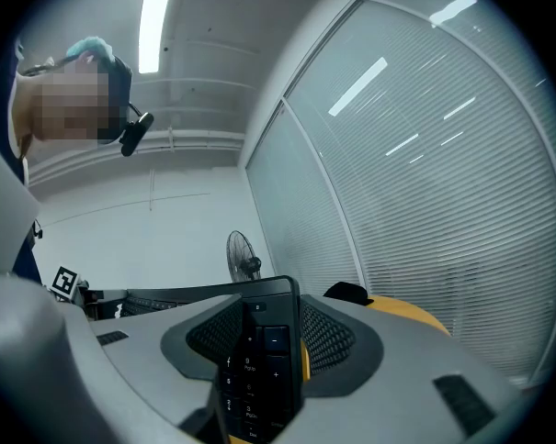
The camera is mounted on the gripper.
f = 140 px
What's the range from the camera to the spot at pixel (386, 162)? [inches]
Somewhere near 21.2 in.

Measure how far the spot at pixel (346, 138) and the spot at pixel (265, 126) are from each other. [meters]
Close to 0.953 m.

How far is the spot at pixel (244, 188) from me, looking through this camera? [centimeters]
That's 196.0 cm.

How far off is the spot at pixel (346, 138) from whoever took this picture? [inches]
Maybe 26.9 in.

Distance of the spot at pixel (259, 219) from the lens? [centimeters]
Looks like 173.4 cm.

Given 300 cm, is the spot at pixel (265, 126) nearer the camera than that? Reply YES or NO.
YES

